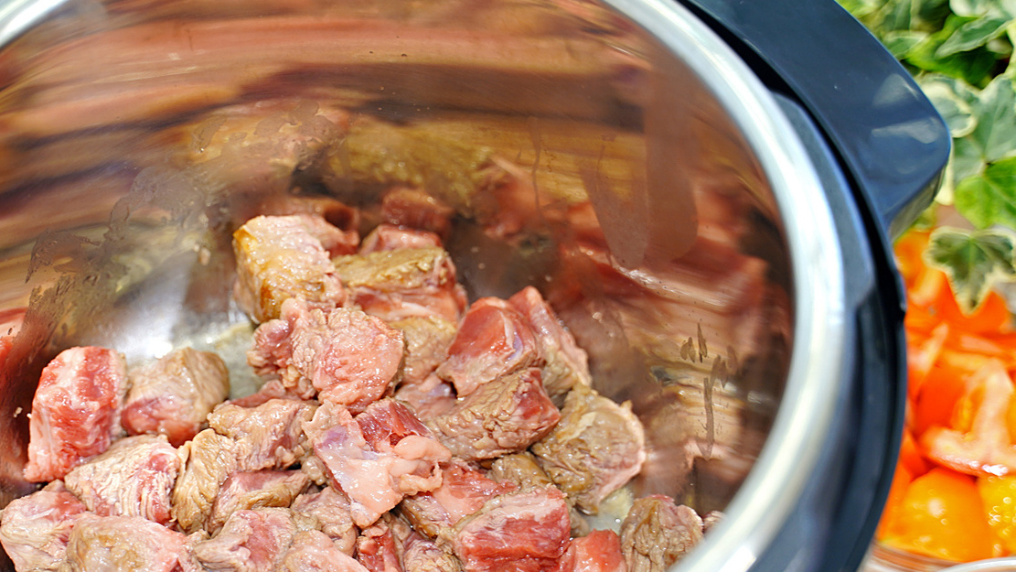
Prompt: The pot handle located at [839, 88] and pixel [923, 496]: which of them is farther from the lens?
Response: Pixel [923, 496], by depth.

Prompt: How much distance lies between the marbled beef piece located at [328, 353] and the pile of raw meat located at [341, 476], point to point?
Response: Close to 3.9 cm.

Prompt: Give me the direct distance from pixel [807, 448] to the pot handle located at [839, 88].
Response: The distance is about 9.4 cm.

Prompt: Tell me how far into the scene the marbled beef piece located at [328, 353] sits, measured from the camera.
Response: 30.7 cm from the camera.

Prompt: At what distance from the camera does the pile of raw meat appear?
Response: 28.9 cm or so.

